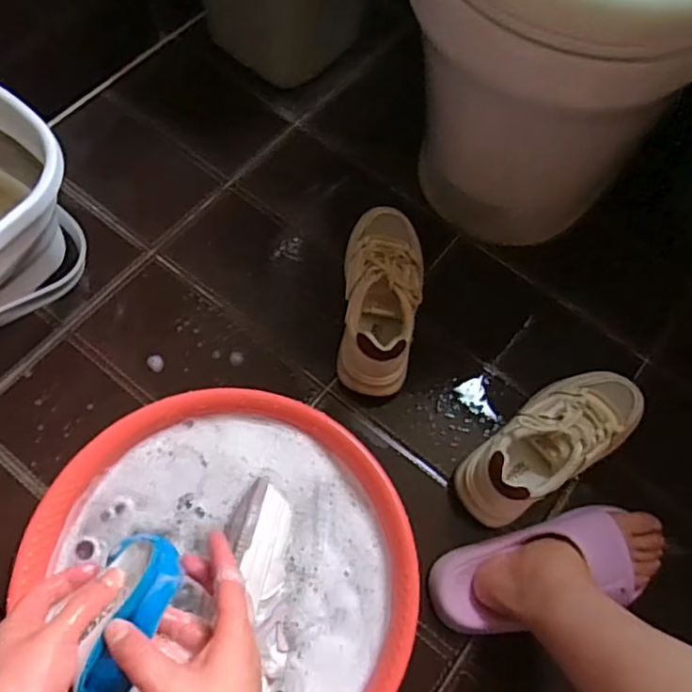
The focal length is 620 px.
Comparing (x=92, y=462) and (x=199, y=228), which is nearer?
(x=92, y=462)

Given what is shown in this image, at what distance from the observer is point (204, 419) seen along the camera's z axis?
64.3 cm

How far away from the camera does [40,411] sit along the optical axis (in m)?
0.738

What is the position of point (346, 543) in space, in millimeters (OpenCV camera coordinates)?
(0, 196, 618)

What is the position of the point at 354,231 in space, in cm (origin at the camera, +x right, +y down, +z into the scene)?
(1.2, -15.3, 83.4)

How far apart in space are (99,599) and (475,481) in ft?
1.378

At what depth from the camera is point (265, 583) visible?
22.59 inches

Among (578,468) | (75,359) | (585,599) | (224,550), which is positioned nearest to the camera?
(224,550)

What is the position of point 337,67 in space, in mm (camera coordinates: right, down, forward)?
(-14, -448, 1001)

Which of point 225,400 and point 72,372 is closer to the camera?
point 225,400

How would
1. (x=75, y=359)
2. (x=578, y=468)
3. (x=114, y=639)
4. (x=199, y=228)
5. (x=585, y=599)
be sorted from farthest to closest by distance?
1. (x=199, y=228)
2. (x=75, y=359)
3. (x=578, y=468)
4. (x=585, y=599)
5. (x=114, y=639)

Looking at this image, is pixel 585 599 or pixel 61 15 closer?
pixel 585 599

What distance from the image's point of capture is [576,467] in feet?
2.244

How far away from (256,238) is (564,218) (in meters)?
0.432

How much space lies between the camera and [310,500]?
2.063 ft

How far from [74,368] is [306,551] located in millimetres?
366

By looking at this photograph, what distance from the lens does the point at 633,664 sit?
477mm

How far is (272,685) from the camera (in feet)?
1.835

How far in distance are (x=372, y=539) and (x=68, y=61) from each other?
74.5 cm

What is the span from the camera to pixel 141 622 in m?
0.390

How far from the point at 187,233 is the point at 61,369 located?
0.798 ft

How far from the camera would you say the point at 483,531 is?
2.355 feet

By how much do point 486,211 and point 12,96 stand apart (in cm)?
58.2
